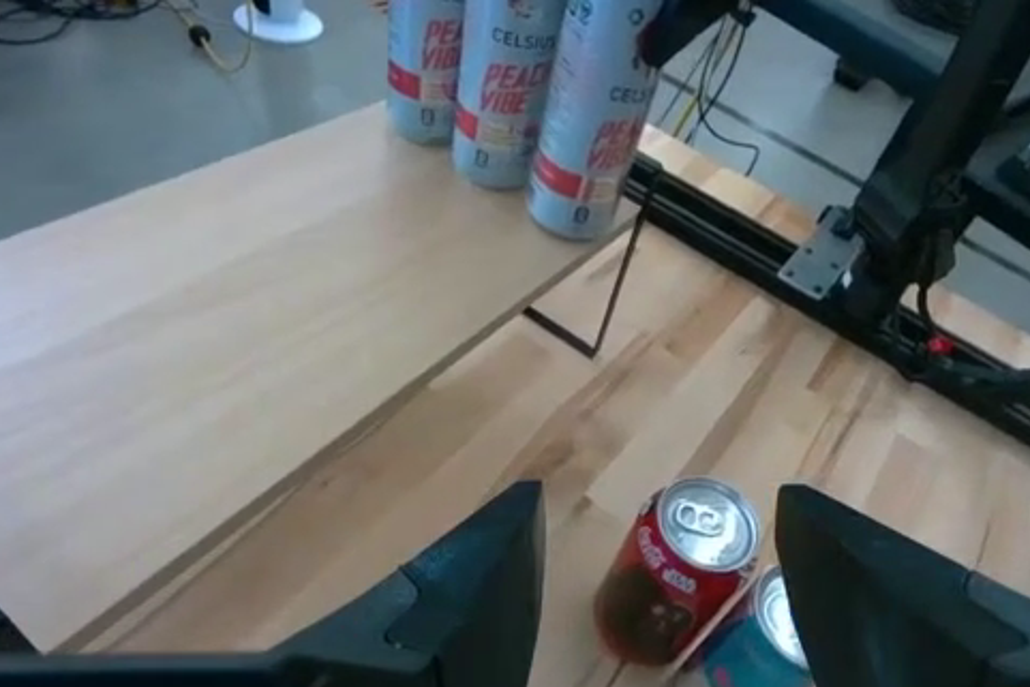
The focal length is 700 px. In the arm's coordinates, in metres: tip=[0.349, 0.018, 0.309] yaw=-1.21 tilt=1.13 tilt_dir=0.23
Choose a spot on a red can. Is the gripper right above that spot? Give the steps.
Red can: at (677, 568)
Going straight down, the gripper lands: below the image
Error right in the image: about 0.081 m
Error up in the image: about 0.107 m
Image right, in the arm's axes = (cos(yaw), sin(yaw)) = (cos(-1.21), sin(-1.21)) = (0.353, -0.936)
Image up, in the arm's axes = (-sin(yaw), cos(yaw)) = (0.936, 0.353)
Move = error right * image right + error up * image up = 0.081 * (0.353, -0.936) + 0.107 * (0.936, 0.353) = (0.129, -0.038) m
Target = tip + move = (0.349, 0.018) + (0.129, -0.038) = (0.478, -0.020) m
Length of the move = sqrt(0.129^2 + (-0.038)^2) = 0.134 m
Lined up (within 0.02 m)? 0.134 >= 0.02, so no
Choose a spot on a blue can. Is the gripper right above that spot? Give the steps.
Blue can: at (744, 668)
Going straight down, the gripper lands: below the image
Error right in the image: about 0.116 m
Error up in the image: about 0.067 m
Image right, in the arm's axes = (cos(yaw), sin(yaw)) = (cos(-1.21), sin(-1.21)) = (0.353, -0.936)
Image up, in the arm's axes = (-sin(yaw), cos(yaw)) = (0.936, 0.353)
Move = error right * image right + error up * image up = 0.116 * (0.353, -0.936) + 0.067 * (0.936, 0.353) = (0.104, -0.085) m
Target = tip + move = (0.349, 0.018) + (0.104, -0.085) = (0.453, -0.067) m
Length of the move = sqrt(0.104^2 + (-0.085)^2) = 0.134 m
Lined up (within 0.02 m)? 0.134 >= 0.02, so no
